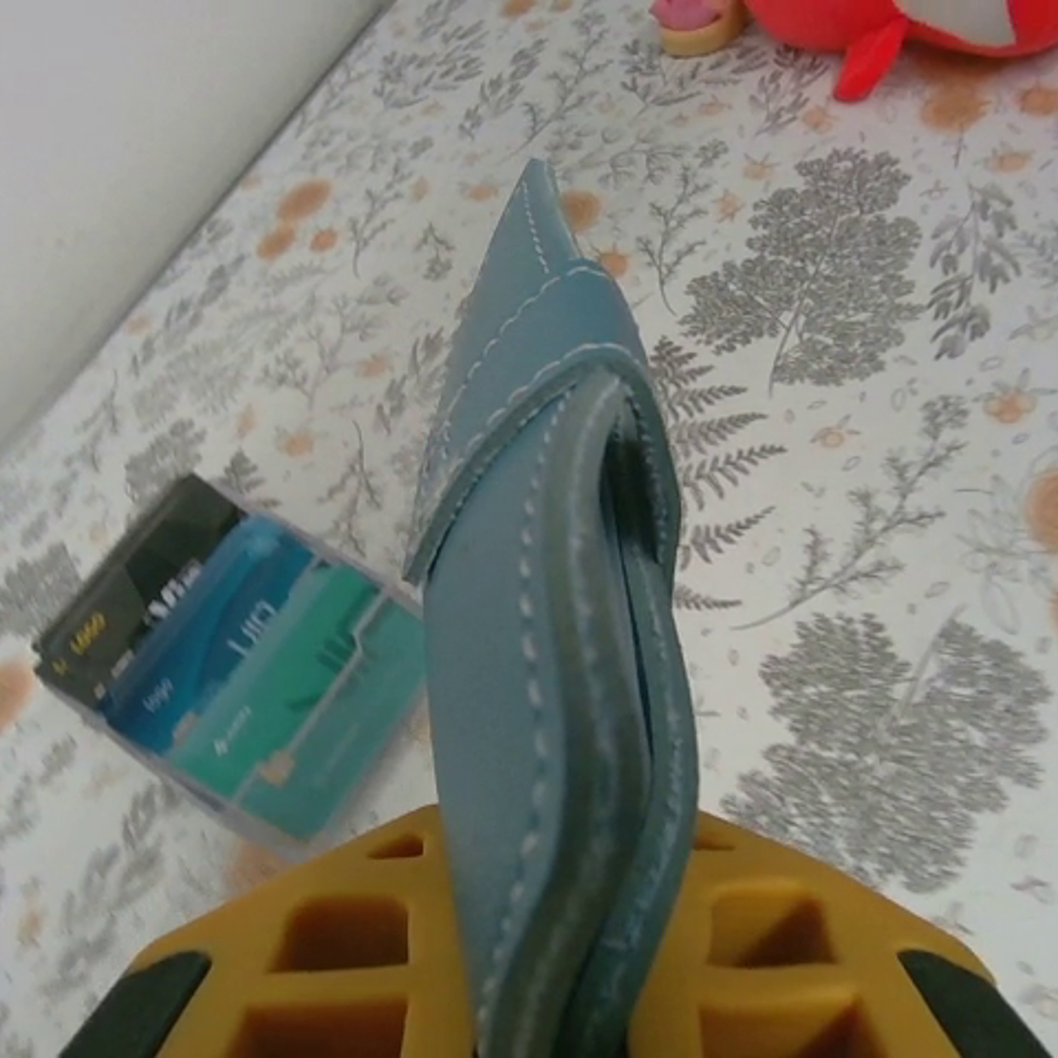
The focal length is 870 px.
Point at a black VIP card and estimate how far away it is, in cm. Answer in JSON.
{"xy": [157, 560], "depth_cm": 34.0}
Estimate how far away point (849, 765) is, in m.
0.28
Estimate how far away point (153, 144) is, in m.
0.63
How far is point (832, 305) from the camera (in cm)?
39.0
